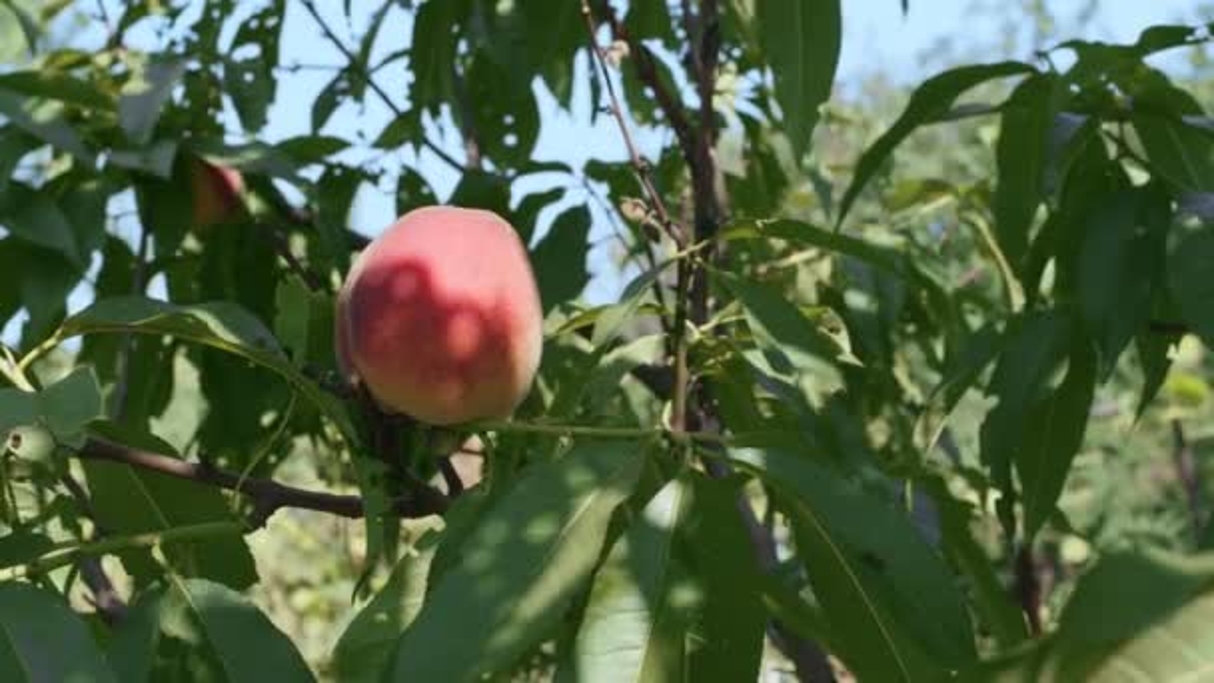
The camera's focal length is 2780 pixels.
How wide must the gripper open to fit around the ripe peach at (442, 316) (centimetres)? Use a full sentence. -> The estimated width of the ripe peach at (442, 316) is 7.0 centimetres.
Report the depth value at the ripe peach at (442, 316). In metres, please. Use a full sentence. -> From the lens, the ripe peach at (442, 316) is about 0.894 metres away.
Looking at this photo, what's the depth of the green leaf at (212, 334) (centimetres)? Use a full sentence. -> From the lens, the green leaf at (212, 334) is about 91.2 centimetres away.
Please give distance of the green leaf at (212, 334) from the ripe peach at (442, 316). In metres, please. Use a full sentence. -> The direct distance between the green leaf at (212, 334) and the ripe peach at (442, 316) works out to 0.079 metres.
